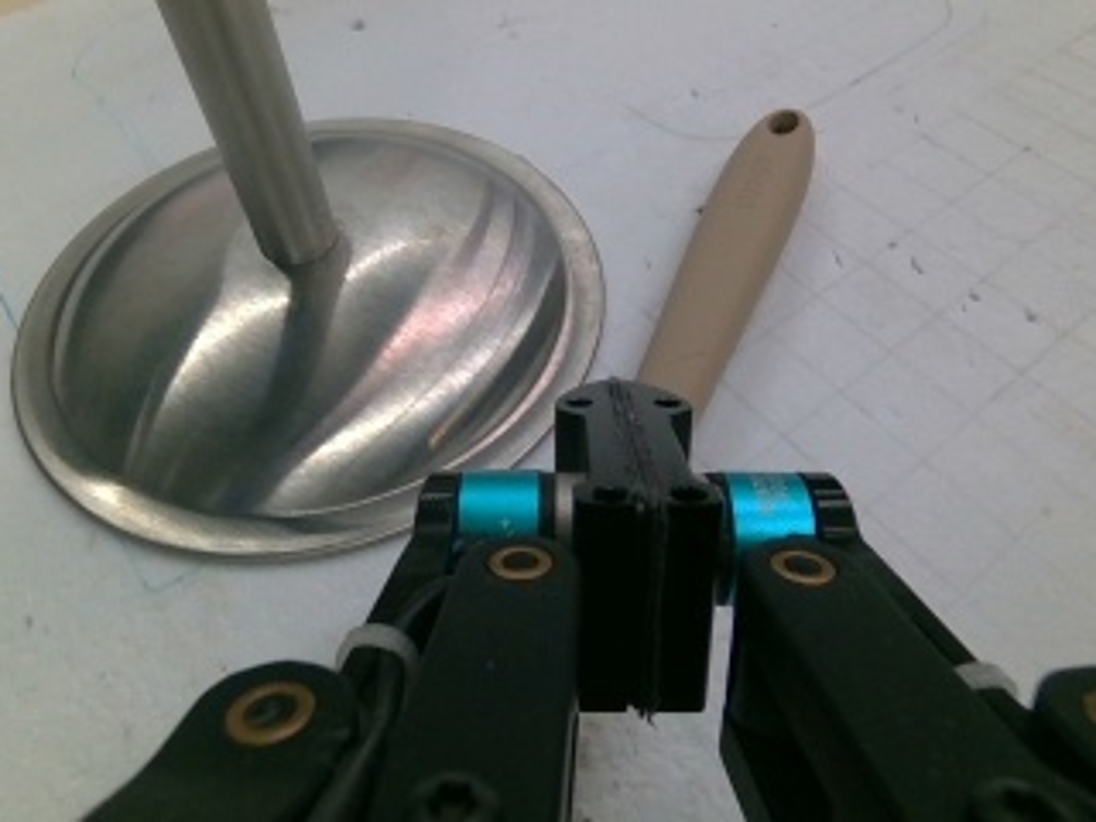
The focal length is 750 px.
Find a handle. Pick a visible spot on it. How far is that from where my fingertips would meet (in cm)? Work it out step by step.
Where the fingertips would meet: pixel (608, 460), depth ≈ 11.4 cm
Handle: pixel (755, 207), depth ≈ 19.0 cm
Forward = object depth − fingertip depth = 19.0 − 11.4 = 7.6 cm
Right of the fingertips ≈ 4.4 cm
Down from the fingertips ≈ -6.0 cm
Straight-line distance = √(forward² + right² + down²) = √(7.6² + 4.4² + (-6.0)²) = 10.6 cm
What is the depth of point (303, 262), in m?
0.181
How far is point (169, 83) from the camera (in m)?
0.253
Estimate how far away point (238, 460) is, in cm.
15.9
